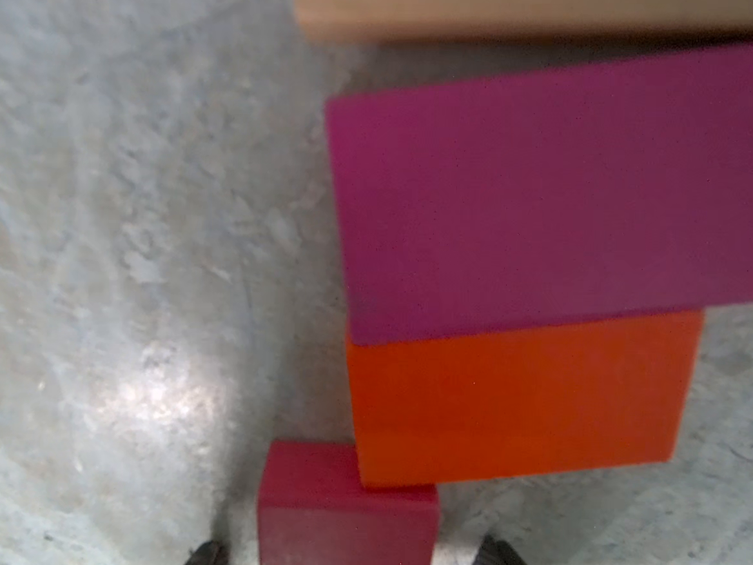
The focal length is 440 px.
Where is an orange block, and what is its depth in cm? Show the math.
Position in the image: (557, 398)
Endpoints: (353, 415), (687, 386)
Span in pixels = sqrt((687 - 353)^2 + (415 - 386)^2) = 335 px
Physical span: about 5.0 cm
Depth = focal length * physical span / span in pixels = 440 * 5.0 / 335 = 6.6 cm
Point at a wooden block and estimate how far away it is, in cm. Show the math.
Position in the image: (346, 540)
Endpoints: (259, 531), (435, 538)
Span in pixels = sqrt((435 - 259)^2 + (538 - 531)^2) = 176 px
Physical span: about 3.0 cm
Depth = focal length * physical span / span in pixels = 440 * 3.0 / 176 = 7.5 cm
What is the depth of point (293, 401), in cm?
8.4
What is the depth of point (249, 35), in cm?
6.2
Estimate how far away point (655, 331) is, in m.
0.06
